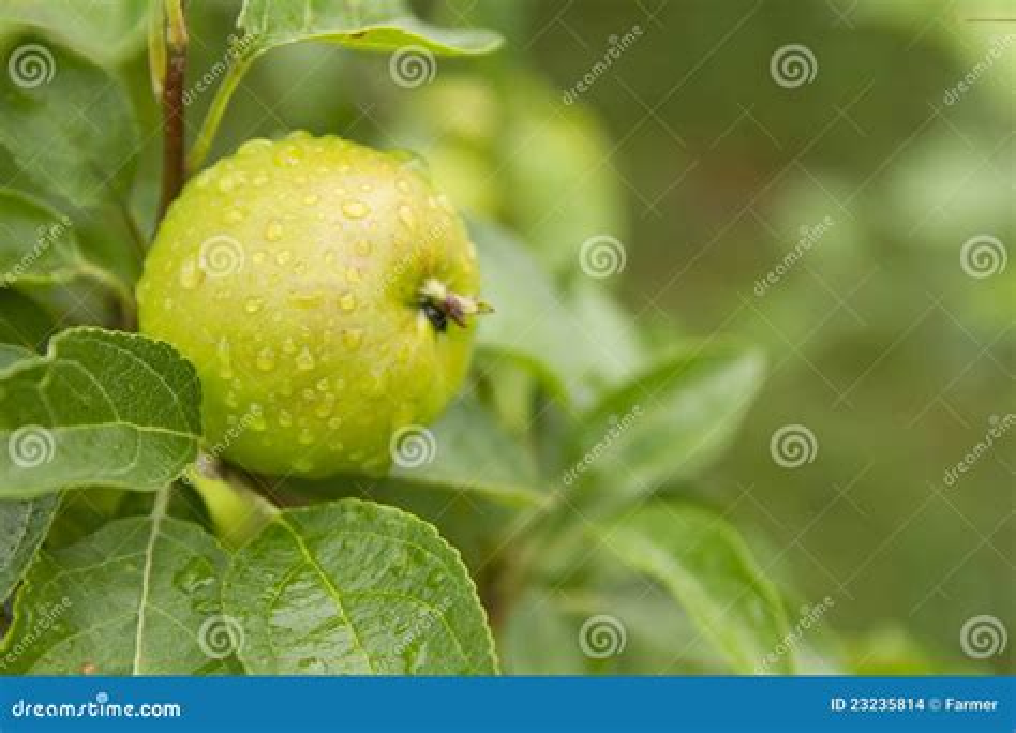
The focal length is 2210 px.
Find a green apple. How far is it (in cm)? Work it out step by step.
Pixel: (314, 301)
Edges: (266, 142), (369, 472)
Size in the image = sqrt((369 - 266)^2 + (472 - 142)^2) = 346 px
Physical size ≈ 6.2 cm
Depth = focal length * physical size / size in the image = 2210 * 6.2 / 346 = 39.6 cm
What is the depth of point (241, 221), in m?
0.394
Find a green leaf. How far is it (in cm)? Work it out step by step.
Pixel: (356, 596)
Edges: (228, 577), (485, 618)
Size in the image = sqrt((485 - 228)^2 + (618 - 577)^2) = 260 px
Physical size ≈ 4.7 cm
Depth = focal length * physical size / size in the image = 2210 * 4.7 / 260 = 40.0 cm
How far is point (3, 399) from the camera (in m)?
0.362
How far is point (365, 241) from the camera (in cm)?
39.6
